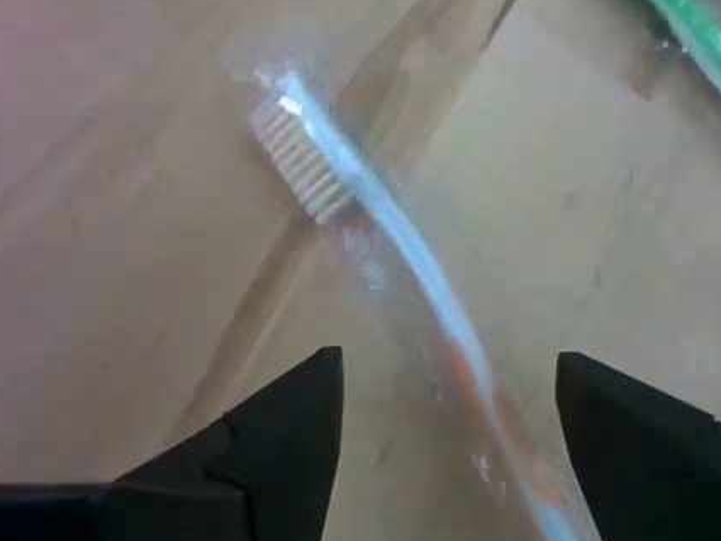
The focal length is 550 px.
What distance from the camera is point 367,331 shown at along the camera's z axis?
0.123 m

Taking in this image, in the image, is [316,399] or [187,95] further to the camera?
[187,95]

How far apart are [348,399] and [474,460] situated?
0.032 metres

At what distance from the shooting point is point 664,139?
0.136m

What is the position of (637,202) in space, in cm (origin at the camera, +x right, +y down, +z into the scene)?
(7.0, -1.7, 13.3)

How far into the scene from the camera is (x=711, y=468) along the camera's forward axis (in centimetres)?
5.9

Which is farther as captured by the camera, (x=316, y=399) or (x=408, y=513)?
(x=408, y=513)

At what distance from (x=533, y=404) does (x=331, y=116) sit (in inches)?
3.20

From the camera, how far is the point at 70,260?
117 mm

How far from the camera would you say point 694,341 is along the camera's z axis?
13.1cm

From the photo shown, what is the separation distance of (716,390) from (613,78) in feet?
0.274

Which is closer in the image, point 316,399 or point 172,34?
point 316,399

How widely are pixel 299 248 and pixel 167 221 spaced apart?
2.8 centimetres

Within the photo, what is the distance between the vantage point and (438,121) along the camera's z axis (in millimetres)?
129

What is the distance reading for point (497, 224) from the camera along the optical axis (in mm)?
129

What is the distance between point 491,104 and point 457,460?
0.084 meters

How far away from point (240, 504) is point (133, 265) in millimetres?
75

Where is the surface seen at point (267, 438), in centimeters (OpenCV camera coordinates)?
(-1.2, 2.1, 7.0)

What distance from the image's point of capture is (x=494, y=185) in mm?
129

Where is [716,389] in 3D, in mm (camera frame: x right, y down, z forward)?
(90, 30, 131)

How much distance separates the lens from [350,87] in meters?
0.128
